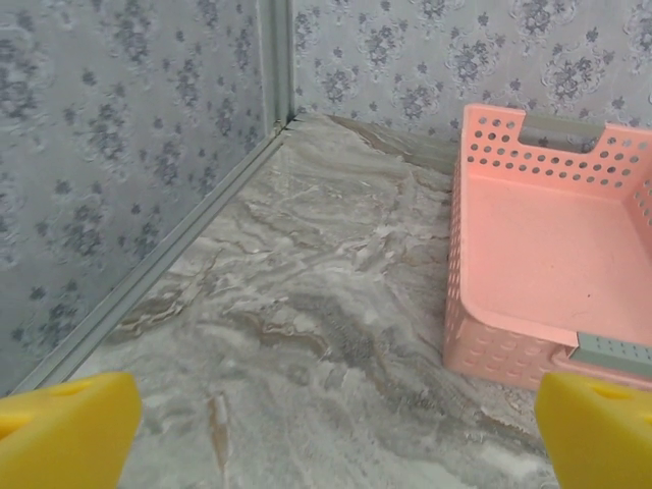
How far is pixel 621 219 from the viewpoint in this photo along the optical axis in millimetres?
426

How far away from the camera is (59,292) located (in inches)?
13.12

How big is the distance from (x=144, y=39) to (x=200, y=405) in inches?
12.06

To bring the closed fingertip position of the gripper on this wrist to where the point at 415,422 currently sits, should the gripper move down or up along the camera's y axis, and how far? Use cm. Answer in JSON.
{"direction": "down", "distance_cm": 8.3}

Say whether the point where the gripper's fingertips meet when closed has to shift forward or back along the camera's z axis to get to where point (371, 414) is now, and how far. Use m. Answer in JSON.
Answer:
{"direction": "forward", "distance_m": 0.176}

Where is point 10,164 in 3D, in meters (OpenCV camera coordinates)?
(-0.216, -0.054, 0.267)

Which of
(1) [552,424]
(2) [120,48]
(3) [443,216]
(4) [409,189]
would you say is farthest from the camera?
(4) [409,189]

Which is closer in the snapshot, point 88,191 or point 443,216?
point 88,191

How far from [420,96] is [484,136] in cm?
13.4

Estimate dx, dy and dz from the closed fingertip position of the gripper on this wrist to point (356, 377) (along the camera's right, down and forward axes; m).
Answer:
(0.017, 0.060, 0.195)

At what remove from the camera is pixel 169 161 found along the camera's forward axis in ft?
1.38

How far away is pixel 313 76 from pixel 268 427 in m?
0.48

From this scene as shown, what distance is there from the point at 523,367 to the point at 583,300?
0.440 ft

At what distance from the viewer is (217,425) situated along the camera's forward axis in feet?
0.85

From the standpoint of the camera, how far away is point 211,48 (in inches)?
17.15

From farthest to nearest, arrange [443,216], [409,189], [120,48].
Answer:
[409,189], [443,216], [120,48]

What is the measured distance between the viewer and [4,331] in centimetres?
29.6

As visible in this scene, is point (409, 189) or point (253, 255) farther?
point (409, 189)

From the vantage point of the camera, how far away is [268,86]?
570 millimetres

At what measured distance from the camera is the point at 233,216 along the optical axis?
40.8 cm

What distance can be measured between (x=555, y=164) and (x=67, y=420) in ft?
1.61

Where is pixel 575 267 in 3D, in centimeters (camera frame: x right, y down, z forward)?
(22.9, 2.1, 37.2)

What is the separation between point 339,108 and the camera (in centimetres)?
59.1

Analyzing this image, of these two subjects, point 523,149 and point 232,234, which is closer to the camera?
point 232,234

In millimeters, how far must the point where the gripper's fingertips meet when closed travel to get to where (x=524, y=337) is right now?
175

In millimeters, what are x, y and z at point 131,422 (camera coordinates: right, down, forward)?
(-46, 41, 92)

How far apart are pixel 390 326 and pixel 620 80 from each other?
1.306ft
